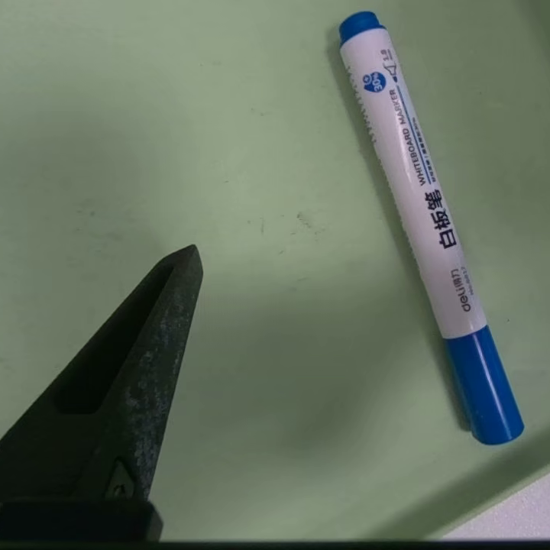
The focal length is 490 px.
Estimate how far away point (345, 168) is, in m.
0.169
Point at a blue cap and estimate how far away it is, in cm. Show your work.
Pixel: (486, 396)
Edge pixels: (465, 335), (502, 442)
Apparent span = sqrt((502 - 465)**2 + (442 - 335)**2) = 113 px
Physical span ~ 3.8 cm
Depth = focal length * physical span / apparent span = 490 * 3.8 / 113 = 16.5 cm
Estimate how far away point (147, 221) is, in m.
0.166
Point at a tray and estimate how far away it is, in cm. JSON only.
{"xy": [92, 134], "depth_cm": 16.4}
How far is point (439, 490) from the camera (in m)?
0.175
